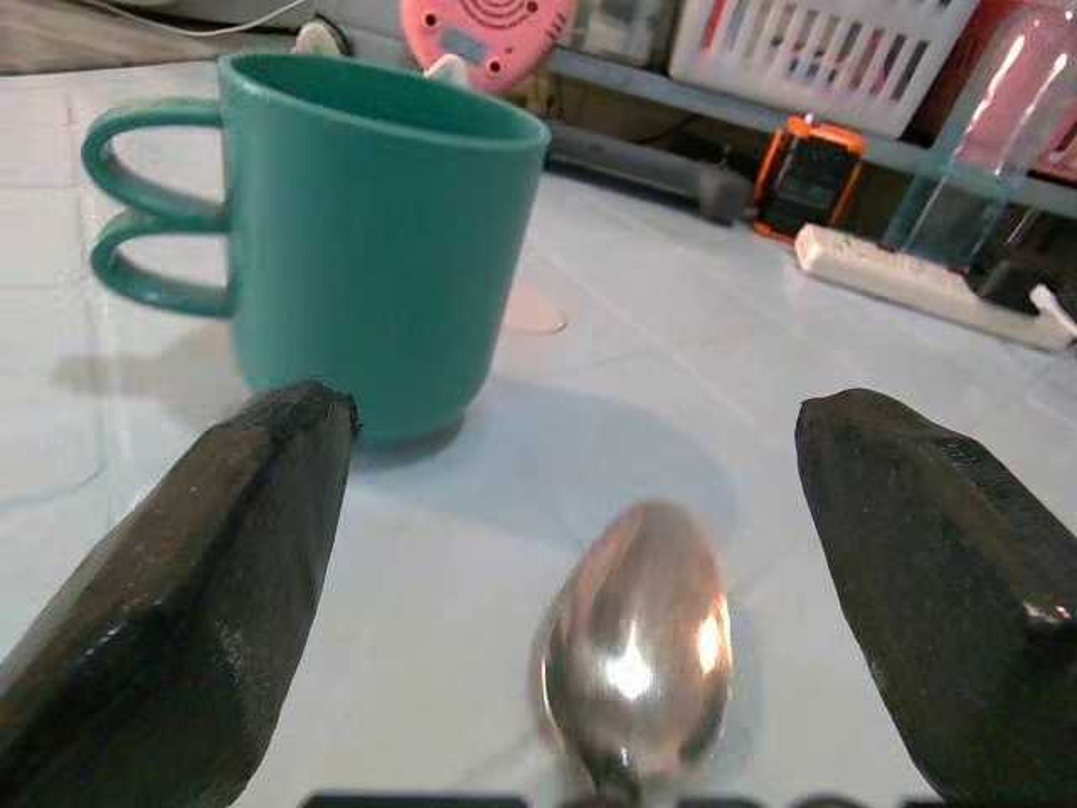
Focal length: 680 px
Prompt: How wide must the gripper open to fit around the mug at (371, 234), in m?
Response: Looks like 0.102m.

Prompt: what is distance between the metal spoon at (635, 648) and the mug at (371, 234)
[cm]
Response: Looks like 10.6cm.

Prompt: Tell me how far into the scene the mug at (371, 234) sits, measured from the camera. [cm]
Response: 15.2cm, roughly.

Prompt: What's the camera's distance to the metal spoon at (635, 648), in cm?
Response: The depth is 14.2cm.

